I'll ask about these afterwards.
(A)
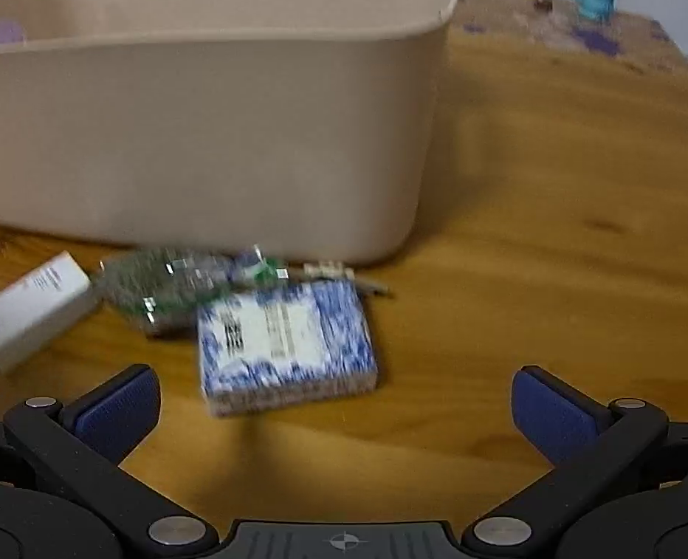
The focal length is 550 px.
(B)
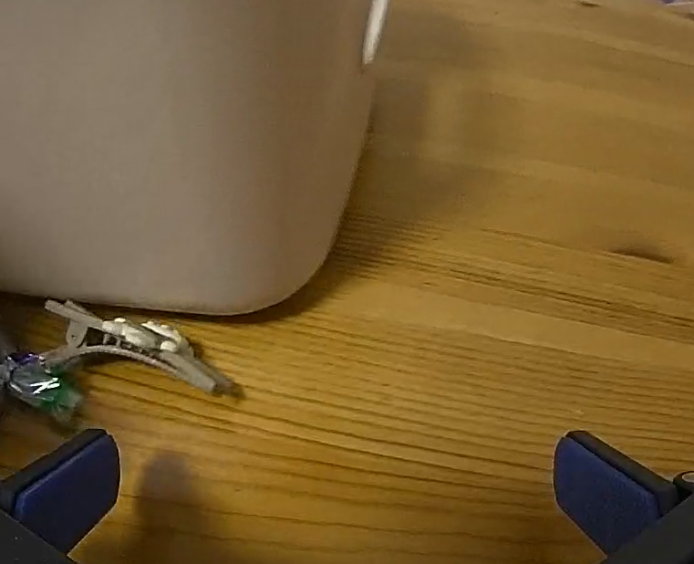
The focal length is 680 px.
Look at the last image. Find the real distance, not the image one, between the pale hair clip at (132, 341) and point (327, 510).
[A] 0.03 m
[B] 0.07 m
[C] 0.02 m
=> B
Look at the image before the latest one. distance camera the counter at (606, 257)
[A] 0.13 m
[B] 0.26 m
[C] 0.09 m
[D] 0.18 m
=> B
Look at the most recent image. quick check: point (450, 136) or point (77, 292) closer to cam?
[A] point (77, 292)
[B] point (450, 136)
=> A
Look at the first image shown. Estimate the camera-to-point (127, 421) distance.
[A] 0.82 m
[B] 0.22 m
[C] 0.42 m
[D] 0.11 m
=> D
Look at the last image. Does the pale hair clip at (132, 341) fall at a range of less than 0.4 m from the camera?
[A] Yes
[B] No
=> A
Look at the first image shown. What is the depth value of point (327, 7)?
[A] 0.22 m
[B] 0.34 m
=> B
